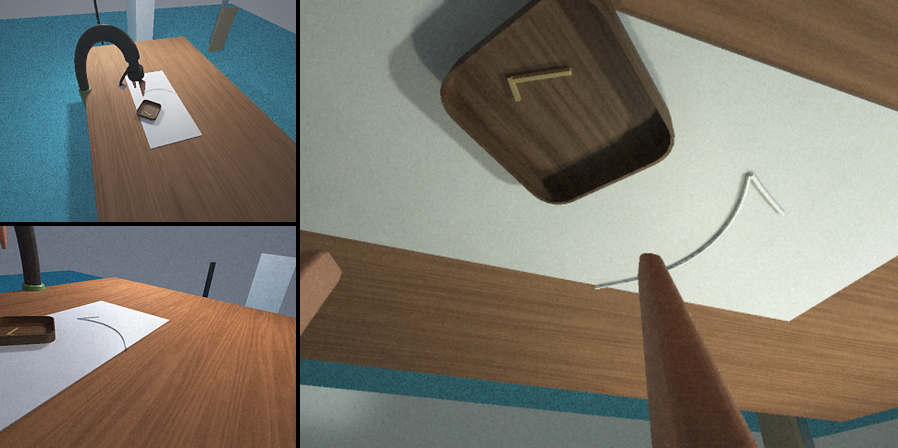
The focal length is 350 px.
The z-distance from the camera to the hex key at (533, 77) is 9.6 inches.
The z-distance from the camera to point (878, 60) is 9.4 inches.
The z-distance from the camera to the tray at (562, 114) is 10.6 inches.
The z-distance from the camera to point (719, 182) is 12.7 inches.
The z-distance from the camera to point (378, 194) is 13.6 inches.
